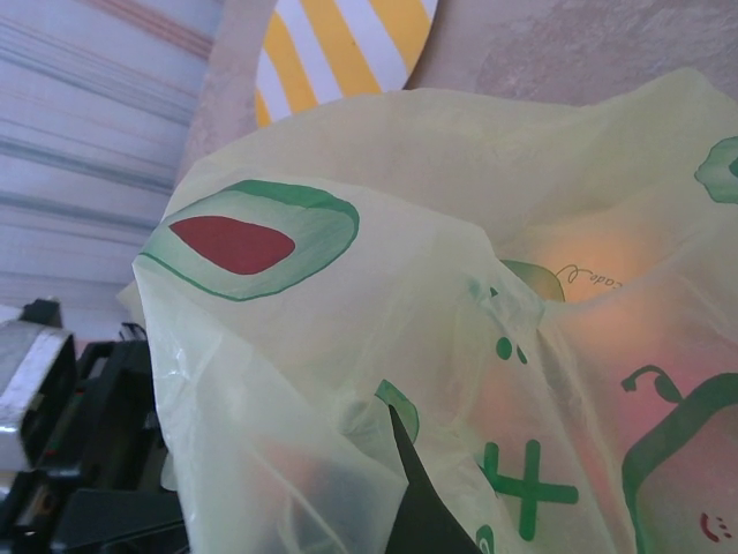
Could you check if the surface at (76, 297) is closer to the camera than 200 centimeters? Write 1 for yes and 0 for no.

1

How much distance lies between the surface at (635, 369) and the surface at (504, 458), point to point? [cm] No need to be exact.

7 centimeters

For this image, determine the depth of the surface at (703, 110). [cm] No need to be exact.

21 centimeters

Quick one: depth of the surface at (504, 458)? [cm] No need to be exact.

22 centimeters

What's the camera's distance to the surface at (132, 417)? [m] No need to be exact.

0.22 meters

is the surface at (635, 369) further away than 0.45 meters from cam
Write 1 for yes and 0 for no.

0

